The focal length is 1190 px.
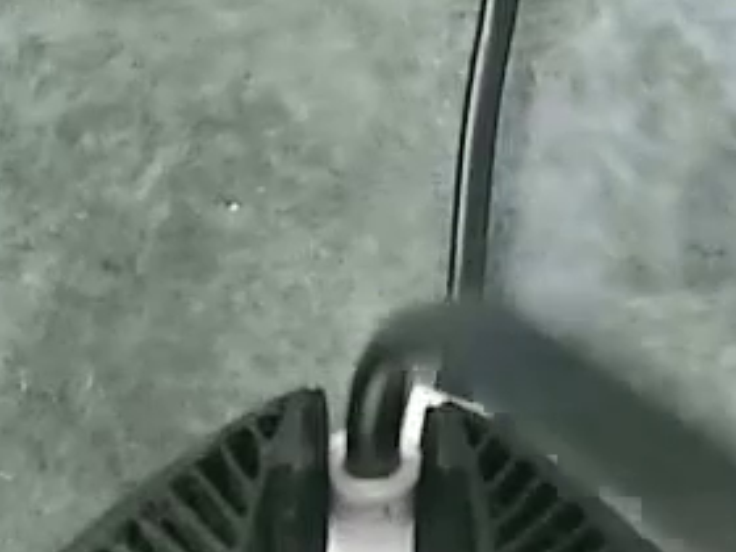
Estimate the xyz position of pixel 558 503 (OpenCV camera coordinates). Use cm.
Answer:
(1.8, 2.1, 11.2)

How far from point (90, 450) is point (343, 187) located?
0.06m

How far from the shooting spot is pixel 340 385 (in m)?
0.19

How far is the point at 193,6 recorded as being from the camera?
7.81 inches

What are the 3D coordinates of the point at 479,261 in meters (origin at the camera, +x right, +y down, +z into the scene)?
(0.017, -0.002, 0.186)

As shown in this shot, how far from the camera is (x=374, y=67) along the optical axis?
190mm

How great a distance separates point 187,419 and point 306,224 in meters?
0.04

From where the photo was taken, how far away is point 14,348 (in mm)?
207

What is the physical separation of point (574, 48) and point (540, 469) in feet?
0.28

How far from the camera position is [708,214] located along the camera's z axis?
6.94 inches

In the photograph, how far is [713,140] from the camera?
17.6 centimetres

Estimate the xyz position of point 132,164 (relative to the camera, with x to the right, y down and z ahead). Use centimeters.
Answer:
(-4.0, -1.9, 20.2)

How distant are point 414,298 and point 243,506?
7.9cm

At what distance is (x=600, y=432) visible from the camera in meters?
0.18

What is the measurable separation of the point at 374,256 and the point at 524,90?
0.116ft

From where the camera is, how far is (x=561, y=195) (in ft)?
0.60

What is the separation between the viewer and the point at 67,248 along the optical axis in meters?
0.20
